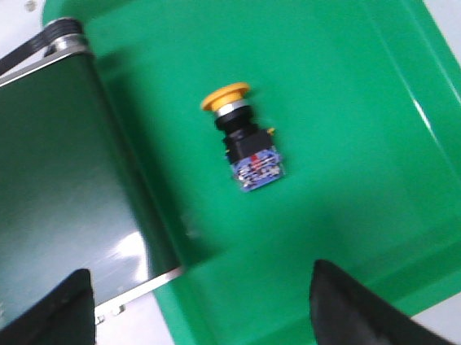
> Must the end effector translate rightward to align with the green plastic tray near [356, 80]? Yes or no?
yes
> After a 330 mm push forward along its pointing axis, is the end effector still shy of the green plastic tray near [356, 80]? Yes or no?
no
